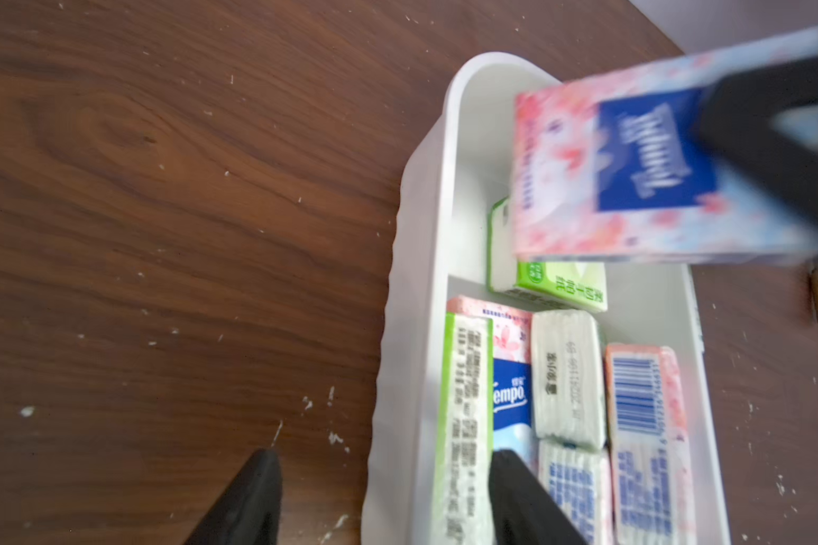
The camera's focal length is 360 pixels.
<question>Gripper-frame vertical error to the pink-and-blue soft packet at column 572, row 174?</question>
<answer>It's 6.0 centimeters up in the gripper's frame.</answer>
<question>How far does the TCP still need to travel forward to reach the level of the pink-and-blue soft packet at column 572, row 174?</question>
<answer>Something like 4.2 centimeters.</answer>
